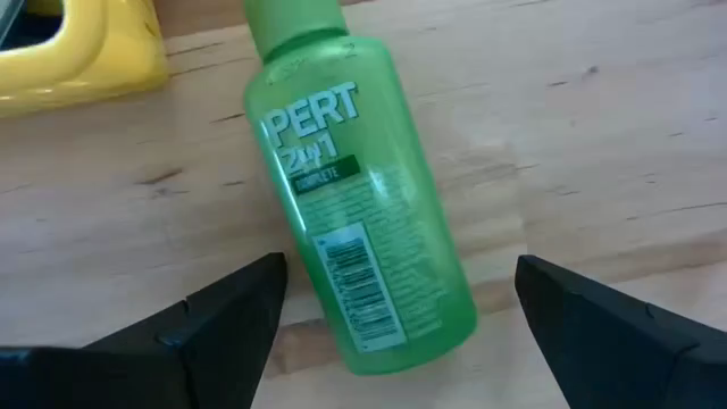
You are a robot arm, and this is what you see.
How much should the hand move in the plane at right angles to the fingers to point right at the small bright green bottle? Round it. Reply in plain English. Answer: For the TCP to aim directly at the small bright green bottle, the required in-plane correction is 1 cm to the left and 2 cm up.
What's the distance to the small bright green bottle from the camera position? Round it. Reply in plain English. Answer: The small bright green bottle appears at a camera distance of 9 cm.
